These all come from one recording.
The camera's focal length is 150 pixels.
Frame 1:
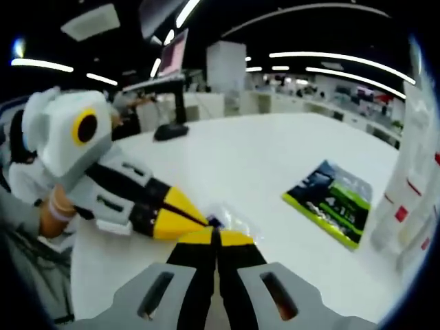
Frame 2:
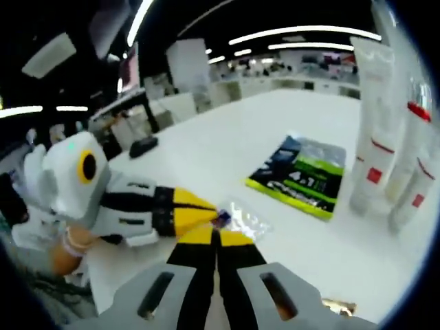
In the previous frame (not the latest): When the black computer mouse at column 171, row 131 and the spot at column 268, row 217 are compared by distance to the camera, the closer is the spot at column 268, row 217.
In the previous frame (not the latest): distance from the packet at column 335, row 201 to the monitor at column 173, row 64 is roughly 756 mm
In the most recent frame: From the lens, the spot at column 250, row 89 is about 2549 mm away.
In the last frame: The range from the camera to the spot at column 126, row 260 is 124 mm.
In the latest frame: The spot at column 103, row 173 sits 113 mm from the camera.
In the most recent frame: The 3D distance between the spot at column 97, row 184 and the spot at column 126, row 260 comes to 103 mm.
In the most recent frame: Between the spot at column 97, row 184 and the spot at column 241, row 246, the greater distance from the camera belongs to the spot at column 97, row 184.
